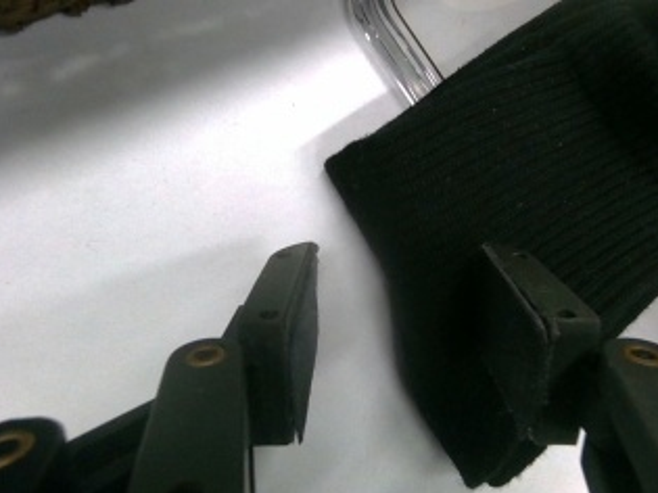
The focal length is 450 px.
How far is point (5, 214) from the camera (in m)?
0.10
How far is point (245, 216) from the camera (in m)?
0.12
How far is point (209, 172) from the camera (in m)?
0.12
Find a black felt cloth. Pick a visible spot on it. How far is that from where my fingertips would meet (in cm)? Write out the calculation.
Where the fingertips would meet: pixel (394, 280), depth ≈ 11.4 cm
Black felt cloth: pixel (575, 153), depth ≈ 11.9 cm
Ahead = object depth - fingertip depth = 11.9 - 11.4 = 0.5 cm
Right of the fingertips ≈ 4.8 cm
Down from the fingertips ≈ -3.3 cm
Straight-line distance = sqrt(ahead^2 + right^2 + down^2) = sqrt(0.5^2 + 4.8^2 + (-3.3)^2) = 5.8 cm
